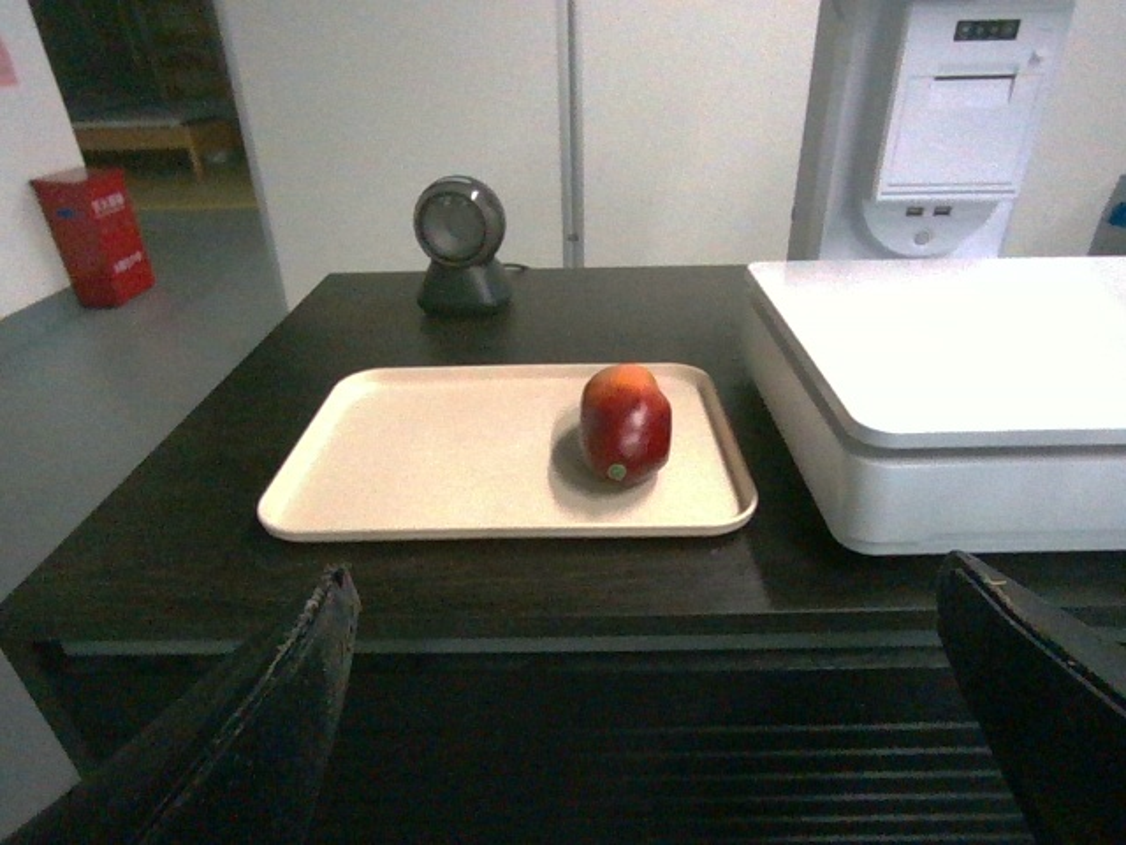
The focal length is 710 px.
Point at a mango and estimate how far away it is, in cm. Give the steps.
Pixel: (625, 425)
Edge pixels: (581, 426), (671, 426)
Size in the image = 671 - 581 = 90 px
Physical size: about 5.6 cm
Distance = focal length * physical size / size in the image = 710 * 5.6 / 90 = 44.2 cm
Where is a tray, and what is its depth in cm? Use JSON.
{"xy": [442, 458], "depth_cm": 48.8}
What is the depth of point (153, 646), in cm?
37.0
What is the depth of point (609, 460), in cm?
42.2
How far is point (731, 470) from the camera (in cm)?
46.3
